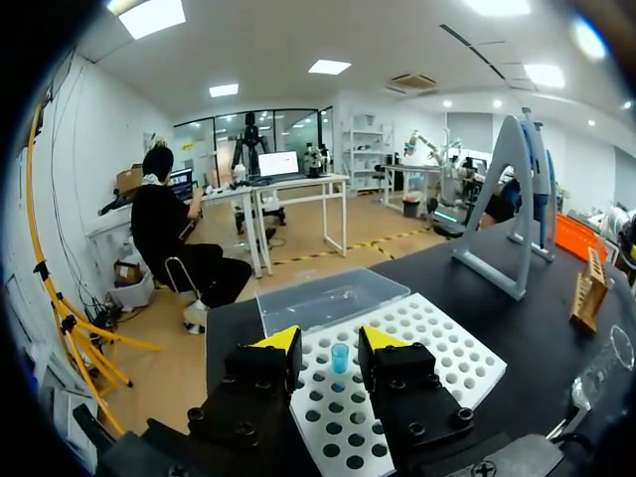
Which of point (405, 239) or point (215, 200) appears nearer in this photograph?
point (215, 200)

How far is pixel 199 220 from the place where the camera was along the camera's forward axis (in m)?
3.444

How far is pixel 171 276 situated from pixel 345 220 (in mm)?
1434

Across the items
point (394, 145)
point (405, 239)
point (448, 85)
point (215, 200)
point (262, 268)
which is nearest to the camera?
point (215, 200)

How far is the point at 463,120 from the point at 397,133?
224.8cm

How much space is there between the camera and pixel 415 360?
2.76 inches

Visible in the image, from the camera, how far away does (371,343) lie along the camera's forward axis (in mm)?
90

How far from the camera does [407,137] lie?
4694 millimetres

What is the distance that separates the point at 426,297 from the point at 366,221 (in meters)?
2.746

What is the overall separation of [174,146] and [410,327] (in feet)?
19.834

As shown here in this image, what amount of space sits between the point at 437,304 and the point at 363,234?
90.11 inches

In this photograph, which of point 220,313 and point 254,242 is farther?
point 254,242

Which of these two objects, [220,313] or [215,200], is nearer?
[220,313]

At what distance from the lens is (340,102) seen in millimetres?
3871

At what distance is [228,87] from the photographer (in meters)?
2.936

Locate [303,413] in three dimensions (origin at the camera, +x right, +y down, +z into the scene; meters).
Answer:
(-0.013, 0.084, 0.083)

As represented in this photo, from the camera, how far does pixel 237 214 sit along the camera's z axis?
278.4 centimetres

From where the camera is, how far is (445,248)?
1.283 ft

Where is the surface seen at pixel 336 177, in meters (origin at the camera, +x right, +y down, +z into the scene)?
(0.066, -0.592, 1.682)

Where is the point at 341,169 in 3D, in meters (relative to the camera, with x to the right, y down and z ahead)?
(0.304, -1.863, 4.713)

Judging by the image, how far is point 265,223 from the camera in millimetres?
3023

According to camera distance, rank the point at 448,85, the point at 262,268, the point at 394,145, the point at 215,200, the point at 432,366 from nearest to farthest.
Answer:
1. the point at 432,366
2. the point at 215,200
3. the point at 262,268
4. the point at 448,85
5. the point at 394,145

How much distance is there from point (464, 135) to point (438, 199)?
366.4cm
